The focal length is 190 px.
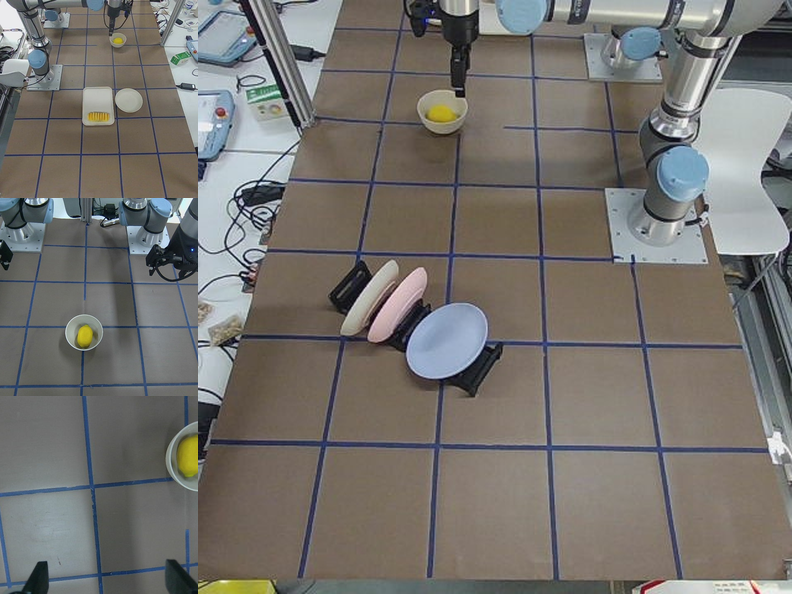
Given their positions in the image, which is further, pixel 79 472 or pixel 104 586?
pixel 104 586

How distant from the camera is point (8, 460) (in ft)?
1.478

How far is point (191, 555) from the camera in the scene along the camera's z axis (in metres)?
0.525

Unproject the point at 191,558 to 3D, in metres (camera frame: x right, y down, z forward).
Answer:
(0.249, 0.171, 0.526)

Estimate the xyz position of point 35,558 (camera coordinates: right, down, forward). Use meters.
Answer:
(-0.165, 0.164, 0.491)

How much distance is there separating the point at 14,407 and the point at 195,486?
0.454 meters

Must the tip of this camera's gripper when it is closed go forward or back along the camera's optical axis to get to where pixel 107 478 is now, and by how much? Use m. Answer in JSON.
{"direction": "forward", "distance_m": 0.317}

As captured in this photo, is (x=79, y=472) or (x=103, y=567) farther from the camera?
(x=103, y=567)

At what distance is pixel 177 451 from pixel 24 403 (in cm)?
37.3

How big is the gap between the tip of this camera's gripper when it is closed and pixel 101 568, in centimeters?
37.6

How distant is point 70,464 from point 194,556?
41.1 centimetres

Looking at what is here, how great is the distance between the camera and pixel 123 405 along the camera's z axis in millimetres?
456

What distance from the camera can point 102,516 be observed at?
0.490 m

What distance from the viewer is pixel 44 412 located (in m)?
0.443

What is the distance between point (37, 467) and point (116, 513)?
22.9 centimetres

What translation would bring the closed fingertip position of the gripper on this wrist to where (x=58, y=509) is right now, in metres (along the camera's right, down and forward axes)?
(-0.107, -0.022, 0.318)

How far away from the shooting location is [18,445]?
44.8 centimetres

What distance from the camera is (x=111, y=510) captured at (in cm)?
49.0

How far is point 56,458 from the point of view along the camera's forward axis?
1.510 feet

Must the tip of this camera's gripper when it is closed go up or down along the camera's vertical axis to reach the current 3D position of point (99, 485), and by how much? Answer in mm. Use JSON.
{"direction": "up", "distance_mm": 82}

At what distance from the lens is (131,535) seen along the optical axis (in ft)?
1.652

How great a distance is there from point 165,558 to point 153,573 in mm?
52

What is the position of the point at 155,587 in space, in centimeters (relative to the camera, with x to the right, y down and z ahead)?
(15.5, 25.3, 53.1)

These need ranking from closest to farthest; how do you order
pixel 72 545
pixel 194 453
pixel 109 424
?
pixel 194 453, pixel 109 424, pixel 72 545

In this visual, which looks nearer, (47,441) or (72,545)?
(47,441)

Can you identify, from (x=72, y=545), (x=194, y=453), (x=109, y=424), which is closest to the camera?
(x=194, y=453)

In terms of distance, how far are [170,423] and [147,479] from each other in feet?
0.482
